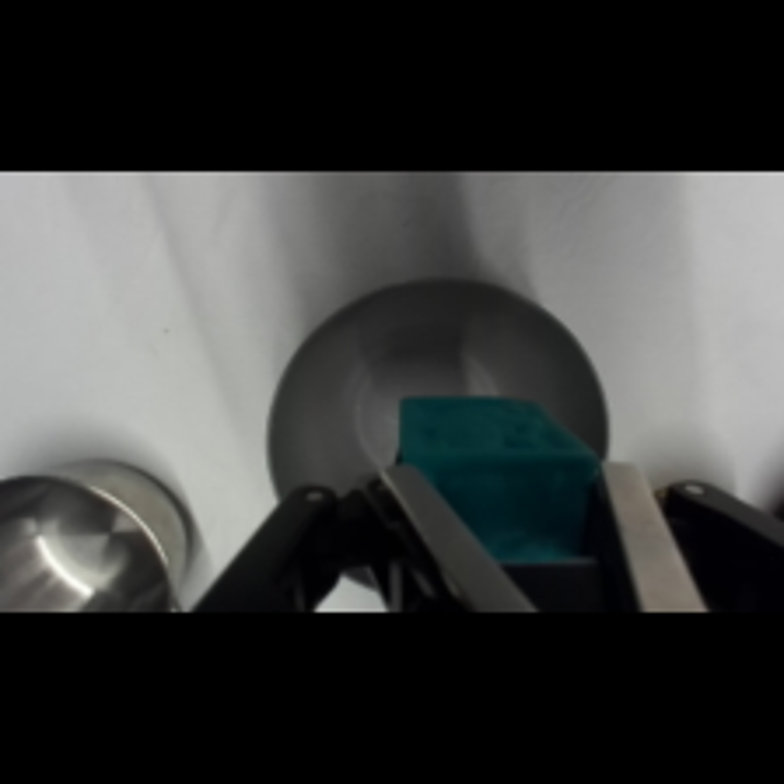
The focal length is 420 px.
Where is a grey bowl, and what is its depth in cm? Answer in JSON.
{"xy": [323, 393], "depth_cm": 24.9}
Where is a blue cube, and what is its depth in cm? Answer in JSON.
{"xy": [495, 477], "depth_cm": 11.5}
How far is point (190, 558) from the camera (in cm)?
29.7
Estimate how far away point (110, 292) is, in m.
0.255
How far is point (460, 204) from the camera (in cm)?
24.4
